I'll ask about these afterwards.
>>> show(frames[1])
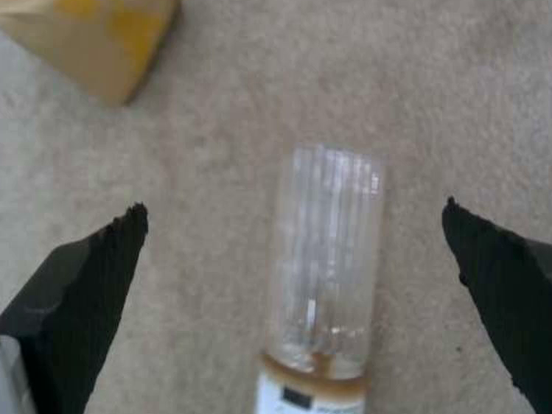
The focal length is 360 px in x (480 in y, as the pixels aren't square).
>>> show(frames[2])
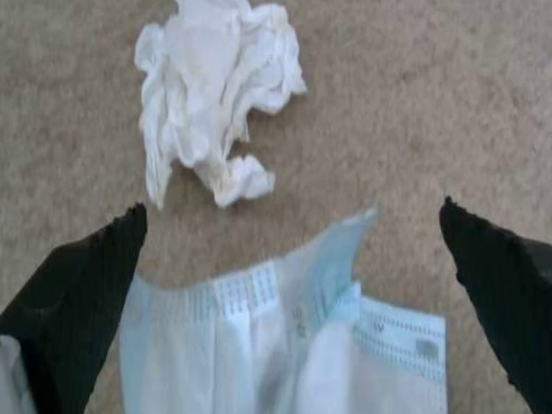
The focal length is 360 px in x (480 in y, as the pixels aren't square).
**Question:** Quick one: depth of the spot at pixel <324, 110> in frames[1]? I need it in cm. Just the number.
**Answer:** 21.9

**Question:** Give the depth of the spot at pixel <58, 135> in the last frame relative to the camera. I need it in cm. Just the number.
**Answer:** 18.6

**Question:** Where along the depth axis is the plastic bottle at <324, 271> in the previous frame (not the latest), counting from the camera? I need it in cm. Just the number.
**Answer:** 19.8

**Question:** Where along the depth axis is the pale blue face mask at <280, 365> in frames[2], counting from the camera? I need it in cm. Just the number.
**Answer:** 12.4

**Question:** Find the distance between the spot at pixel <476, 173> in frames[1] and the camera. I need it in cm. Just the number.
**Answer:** 19.3

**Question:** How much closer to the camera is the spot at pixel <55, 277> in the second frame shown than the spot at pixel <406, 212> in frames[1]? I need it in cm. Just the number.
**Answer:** 12.2

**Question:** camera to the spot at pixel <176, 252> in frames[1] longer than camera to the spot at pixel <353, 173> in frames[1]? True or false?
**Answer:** true

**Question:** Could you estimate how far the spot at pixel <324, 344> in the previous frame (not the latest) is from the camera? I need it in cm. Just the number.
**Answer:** 17.6

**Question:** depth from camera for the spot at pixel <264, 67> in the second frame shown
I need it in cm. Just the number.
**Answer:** 18.9

